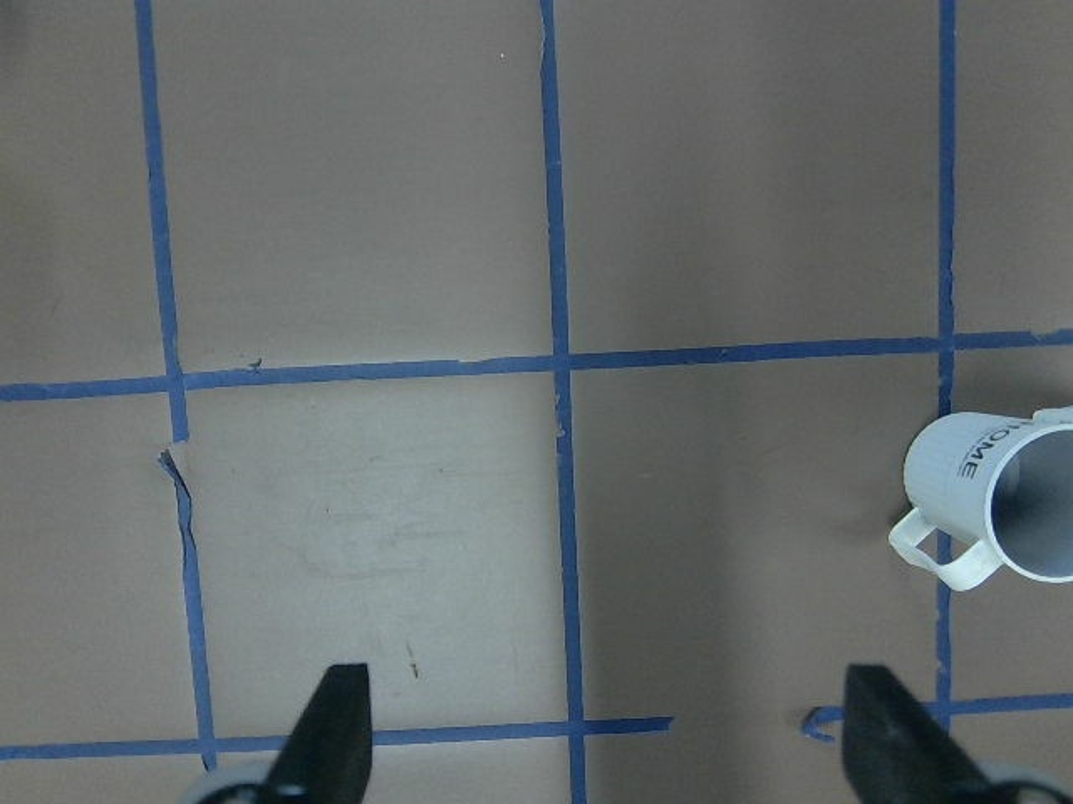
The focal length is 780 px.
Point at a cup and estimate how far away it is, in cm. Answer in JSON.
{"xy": [990, 478], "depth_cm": 39.7}
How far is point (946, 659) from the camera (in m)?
0.504
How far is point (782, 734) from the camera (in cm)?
50.7
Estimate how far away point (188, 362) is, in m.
0.480
